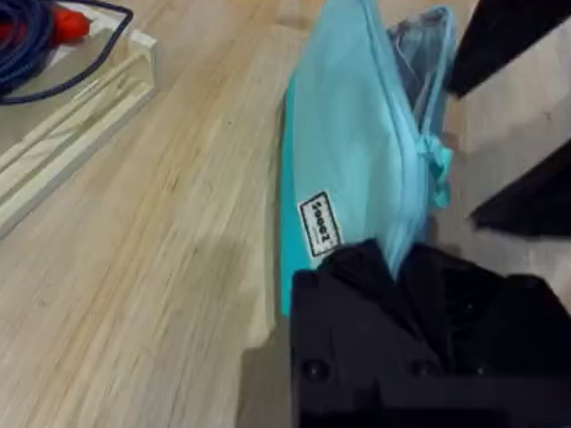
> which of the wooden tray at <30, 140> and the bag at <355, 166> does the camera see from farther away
The wooden tray is farther.
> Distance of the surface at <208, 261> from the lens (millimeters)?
It's roughly 258 millimeters from the lens.
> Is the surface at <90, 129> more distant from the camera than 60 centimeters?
No
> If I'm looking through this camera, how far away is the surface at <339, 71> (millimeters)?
It's roughly 251 millimeters from the lens.
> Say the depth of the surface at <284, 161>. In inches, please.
11.1 inches from the camera.
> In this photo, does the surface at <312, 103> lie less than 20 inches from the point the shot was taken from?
Yes
